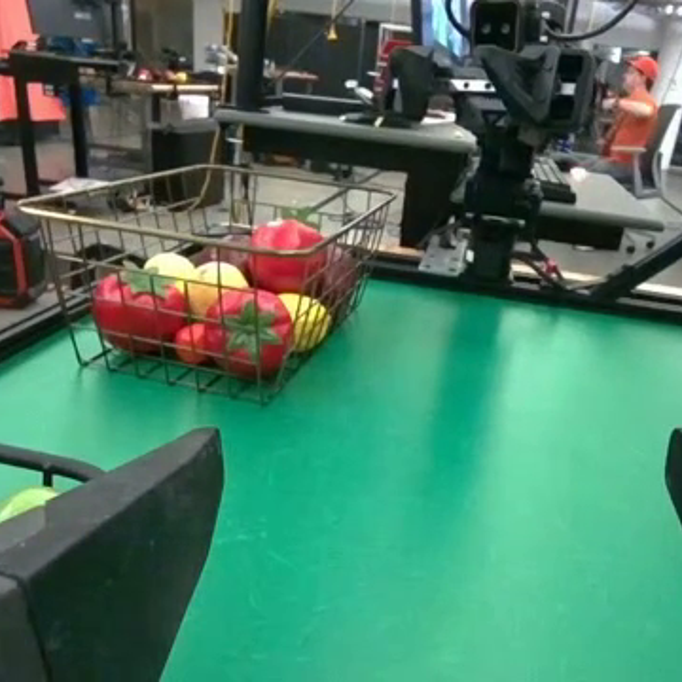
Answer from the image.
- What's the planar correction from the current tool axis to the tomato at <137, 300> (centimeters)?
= 20.9 to the left, then 7.2 down
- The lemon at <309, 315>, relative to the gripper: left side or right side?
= left
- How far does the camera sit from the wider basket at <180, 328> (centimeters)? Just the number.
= 47.8
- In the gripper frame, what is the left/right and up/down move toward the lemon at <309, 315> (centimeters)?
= 8.3 to the left, then 9.7 down
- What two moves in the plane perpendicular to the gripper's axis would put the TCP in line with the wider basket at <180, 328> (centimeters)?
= 17.8 to the left, then 9.4 down
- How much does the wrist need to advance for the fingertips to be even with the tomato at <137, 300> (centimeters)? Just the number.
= 35.8
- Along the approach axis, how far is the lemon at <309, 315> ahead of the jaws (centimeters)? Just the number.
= 40.0
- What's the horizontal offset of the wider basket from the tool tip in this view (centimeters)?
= 17.8 to the left
